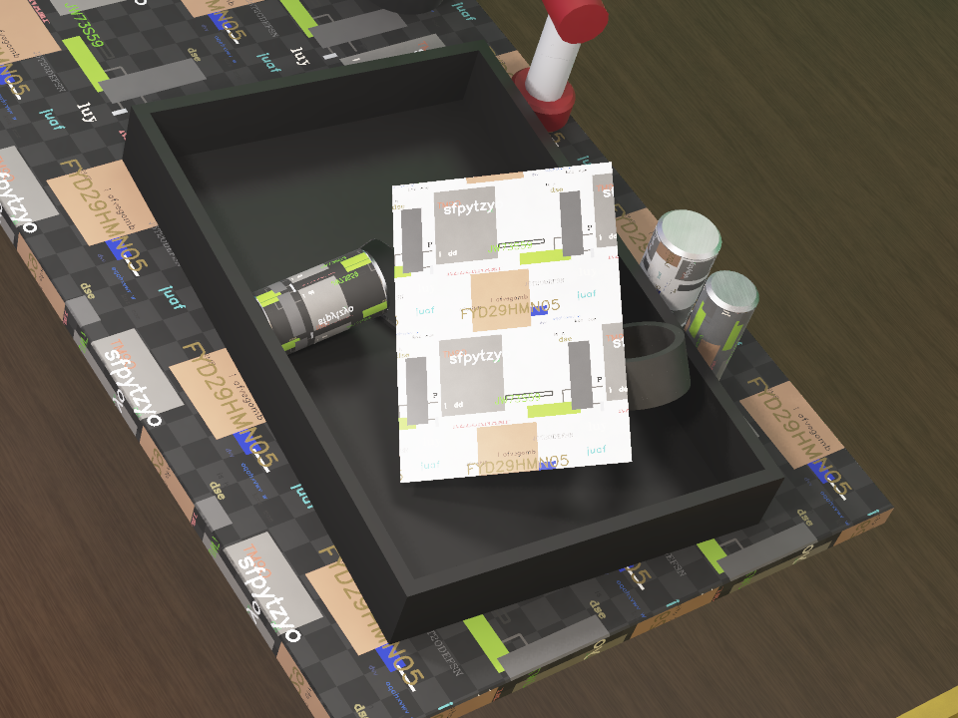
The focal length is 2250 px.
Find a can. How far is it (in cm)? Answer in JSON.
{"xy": [681, 258], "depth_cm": 216.4}
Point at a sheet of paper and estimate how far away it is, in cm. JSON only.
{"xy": [509, 324], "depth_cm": 206.7}
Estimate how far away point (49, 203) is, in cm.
217.2
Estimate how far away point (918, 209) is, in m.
3.890
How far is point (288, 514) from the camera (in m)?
2.004
